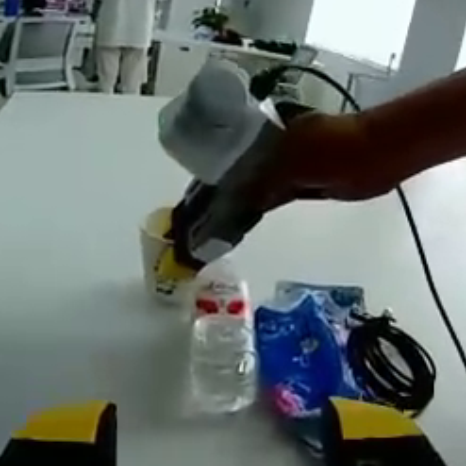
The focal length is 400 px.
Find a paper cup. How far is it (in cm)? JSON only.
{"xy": [166, 289], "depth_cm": 38.5}
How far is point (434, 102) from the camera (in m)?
0.213
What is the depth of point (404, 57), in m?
2.969
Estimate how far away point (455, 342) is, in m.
0.412
